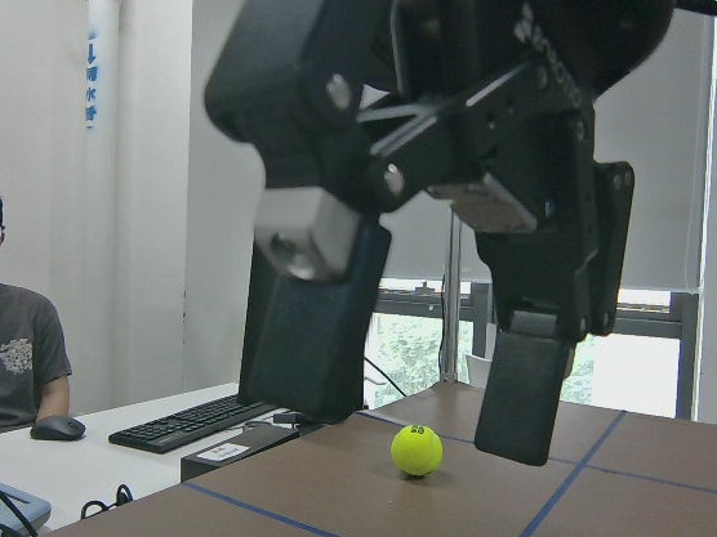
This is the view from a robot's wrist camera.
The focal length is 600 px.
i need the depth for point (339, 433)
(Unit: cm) 96.5 cm or so.
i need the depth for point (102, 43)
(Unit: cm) 235.4 cm or so.
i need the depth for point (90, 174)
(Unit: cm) 241.5 cm or so.
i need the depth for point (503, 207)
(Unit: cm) 15.4 cm or so.
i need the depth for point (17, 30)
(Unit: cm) 238.7 cm or so.
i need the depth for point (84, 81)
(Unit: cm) 261.4 cm or so.
